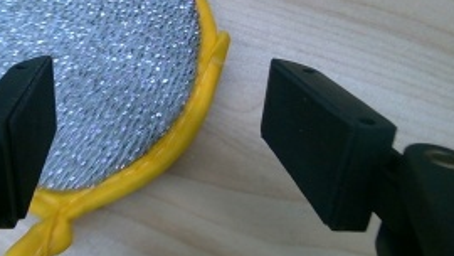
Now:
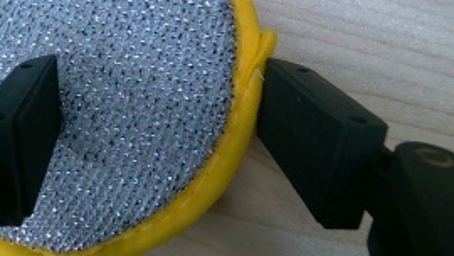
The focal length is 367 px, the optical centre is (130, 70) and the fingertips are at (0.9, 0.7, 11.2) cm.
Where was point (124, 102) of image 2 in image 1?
[118, 70]
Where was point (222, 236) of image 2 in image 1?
[188, 195]
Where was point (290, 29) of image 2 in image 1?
[236, 38]
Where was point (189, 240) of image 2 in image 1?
[157, 199]
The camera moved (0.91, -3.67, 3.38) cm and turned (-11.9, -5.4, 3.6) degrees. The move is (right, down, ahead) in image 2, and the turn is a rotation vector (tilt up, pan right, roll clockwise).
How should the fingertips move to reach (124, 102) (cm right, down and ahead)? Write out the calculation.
Match in image 1: (118, 70)
Lens distortion: small
With the camera's turn undone = (118, 70) rotated by (11.9, 5.4, -3.6) degrees = (150, -8)
Parallax in y = -8 - 102 = -110 px
Pixels from centre = -8 - 70 = -78 px
Depth = (focal length * move down - pixels from centre * move ahead) / parallax = (367 * (-3.67) - (-78) * 3.38) / (-110) = (-1346.89 - (-263.64)) / (-110) = -1083.25 / (-110) = 9.8 cm
Right of the camera = (x - centre x) * depth / focal length = (124 - 130) * 9.8 / 367 = -0.2 cm
Down from the camera = (y - centre y) * depth / focal length = (102 - 70) * 9.8 / 367 = 0.9 cm
From the fingertips = (right, down, depth) - fingertips = (-0.2, 0.9, 9.8) - (0.9, 0.7, 11.2) = (-1.1, 0.2, -1.4) cm
Would the fingertips close on that exact spot? yes
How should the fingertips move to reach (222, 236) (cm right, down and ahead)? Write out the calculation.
Match in image 1: (188, 195)
Lens distortion: small
With the camera's turn undone = (188, 195) rotated by (11.9, 5.4, -3.6) degrees = (226, 111)
Parallax in y = 111 - 236 = -125 px
Pixels from centre = 111 - 70 = 41 px
Depth = (focal length * move down - pixels from centre * move ahead) / parallax = (367 * (-3.67) - 41 * 3.38) / (-125) = (-1346.89 - 138.58) / (-125) = -1485.47 / (-125) = 11.9 cm
Right of the camera = (x - centre x) * depth / focal length = (222 - 130) * 11.9 / 367 = 3.0 cm
Down from the camera = (y - centre y) * depth / focal length = (236 - 70) * 11.9 / 367 = 5.4 cm
From the fingertips = (right, down, depth) - fingertips = (3.0, 5.4, 11.9) - (0.9, 0.7, 11.2) = (2.1, 4.7, 0.7) cm
Would the fingertips close on that exact spot? no
